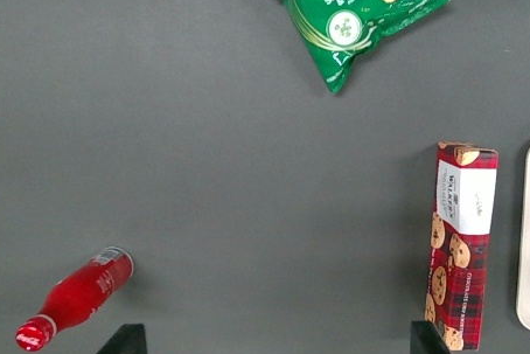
The red cookie box @ (466, 167) should sit in the middle of the final image. Adding canvas is not allowed, only trimming: which side, left or right?
Answer:
Left
Would the red bottle @ (77, 296) be in the half of this photo touching the neighbouring image if the neighbour went on the right?
Answer:
No
Which side of the red bottle @ (77, 296) do I nudge, right or left, so it ends up closer to the middle of the image?
Answer:
Left
